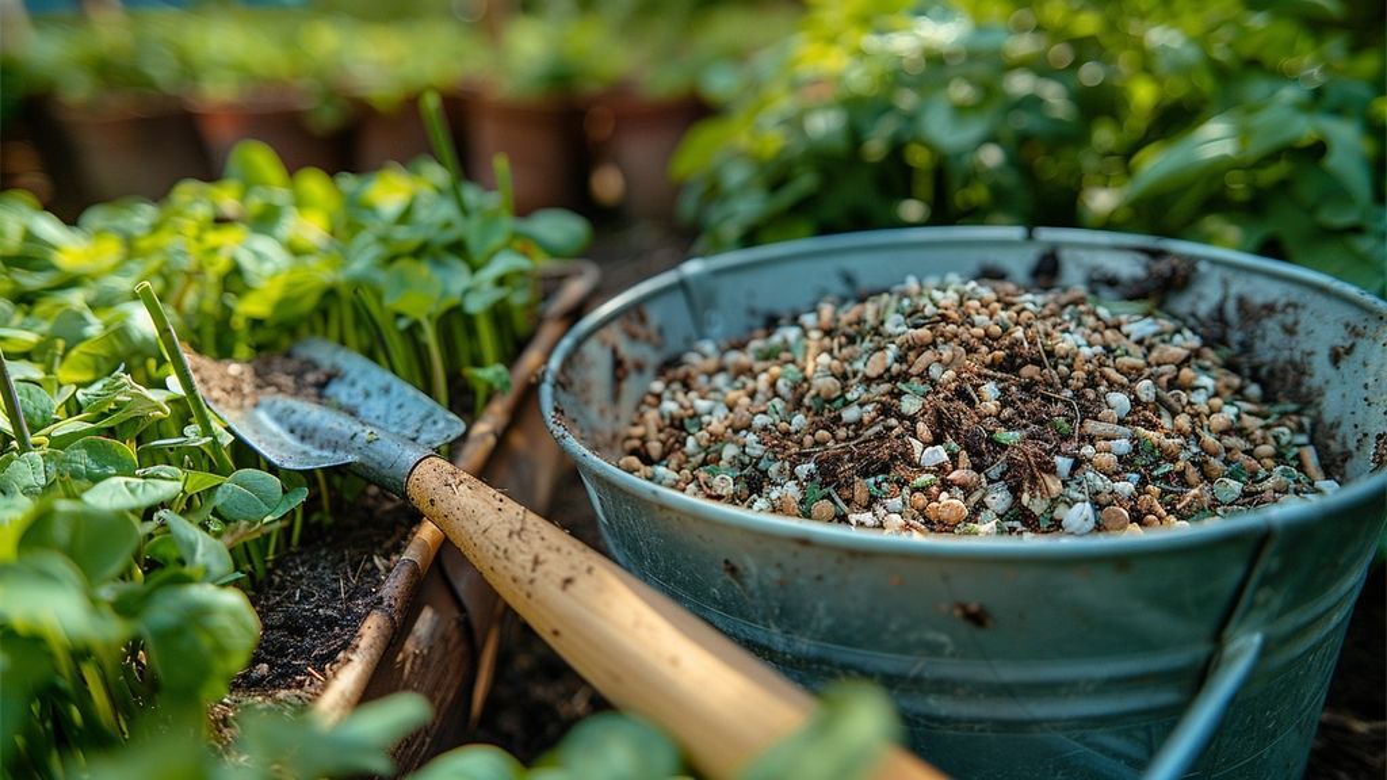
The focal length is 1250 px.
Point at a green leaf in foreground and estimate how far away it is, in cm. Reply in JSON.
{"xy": [329, 742], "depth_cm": 30.6}
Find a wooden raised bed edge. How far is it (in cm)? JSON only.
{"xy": [457, 581], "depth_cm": 52.9}
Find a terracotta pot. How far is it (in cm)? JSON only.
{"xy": [119, 148], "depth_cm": 134.6}
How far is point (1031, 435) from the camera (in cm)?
46.2
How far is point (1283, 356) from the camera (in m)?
0.53
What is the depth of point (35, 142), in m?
1.42
